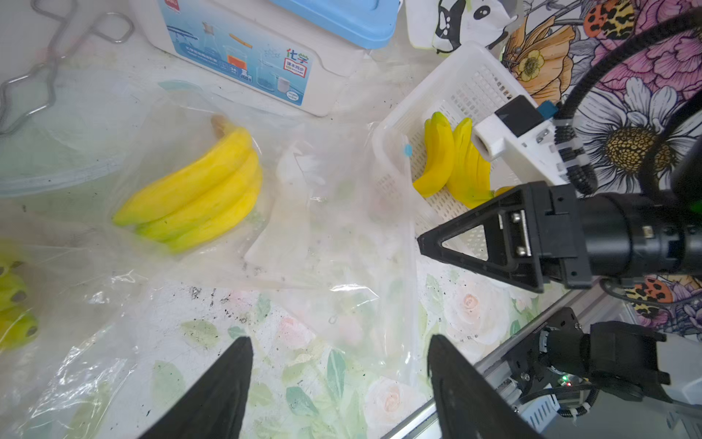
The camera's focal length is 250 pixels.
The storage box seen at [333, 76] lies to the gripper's left.
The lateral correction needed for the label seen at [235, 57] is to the left.
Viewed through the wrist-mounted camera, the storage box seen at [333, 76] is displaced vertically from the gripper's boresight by 9.1 cm up.
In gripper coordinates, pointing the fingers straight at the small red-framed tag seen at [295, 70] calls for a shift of 6.3 cm left and 9.8 cm up.
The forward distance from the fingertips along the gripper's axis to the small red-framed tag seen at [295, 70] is 30.9 cm.
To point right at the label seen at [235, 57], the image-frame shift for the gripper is up.
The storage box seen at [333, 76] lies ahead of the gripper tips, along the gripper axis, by 30.4 cm.
